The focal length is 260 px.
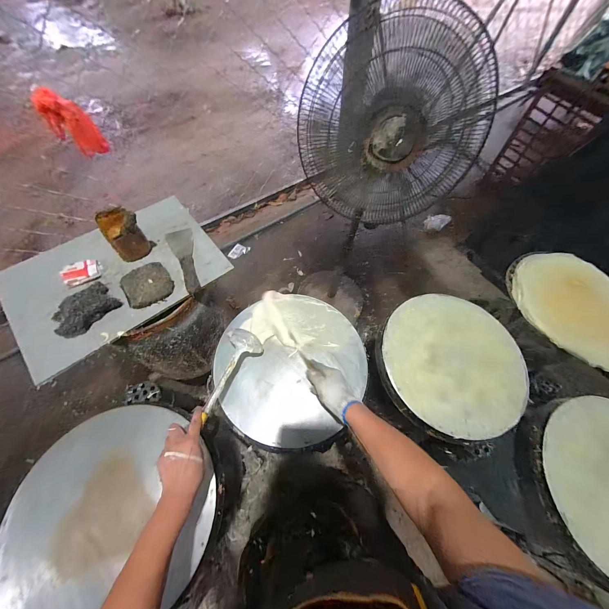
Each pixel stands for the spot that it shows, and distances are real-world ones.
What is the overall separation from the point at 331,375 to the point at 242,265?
4.480 feet

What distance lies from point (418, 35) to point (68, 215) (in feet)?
7.452

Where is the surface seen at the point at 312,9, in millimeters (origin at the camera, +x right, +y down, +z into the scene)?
(49, -1804, 1585)

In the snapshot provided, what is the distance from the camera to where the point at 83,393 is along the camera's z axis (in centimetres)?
135.9

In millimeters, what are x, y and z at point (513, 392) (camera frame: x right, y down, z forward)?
(552, 234, 687)

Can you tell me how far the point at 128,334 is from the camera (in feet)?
1.989

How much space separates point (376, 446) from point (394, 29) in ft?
3.296

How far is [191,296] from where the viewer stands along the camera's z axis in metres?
0.658

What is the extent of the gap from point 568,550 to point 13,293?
4.506ft

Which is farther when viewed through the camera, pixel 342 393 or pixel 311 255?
pixel 311 255

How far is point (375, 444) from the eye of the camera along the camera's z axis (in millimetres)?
448

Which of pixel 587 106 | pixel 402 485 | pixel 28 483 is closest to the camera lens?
pixel 402 485

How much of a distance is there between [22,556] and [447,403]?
36.26 inches

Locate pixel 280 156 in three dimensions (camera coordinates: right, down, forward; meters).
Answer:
(-0.202, -1.229, 2.151)

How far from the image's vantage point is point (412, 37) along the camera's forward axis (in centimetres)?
68.3

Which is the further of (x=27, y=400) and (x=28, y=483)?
(x=27, y=400)

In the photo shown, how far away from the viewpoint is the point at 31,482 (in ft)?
1.710

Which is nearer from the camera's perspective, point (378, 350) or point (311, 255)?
point (378, 350)

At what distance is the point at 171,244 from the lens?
0.722 m

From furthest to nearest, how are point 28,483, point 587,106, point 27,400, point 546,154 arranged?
point 546,154
point 587,106
point 27,400
point 28,483

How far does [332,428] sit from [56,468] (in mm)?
583

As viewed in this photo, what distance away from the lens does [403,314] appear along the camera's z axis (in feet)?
2.461

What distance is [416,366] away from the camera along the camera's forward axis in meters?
0.676
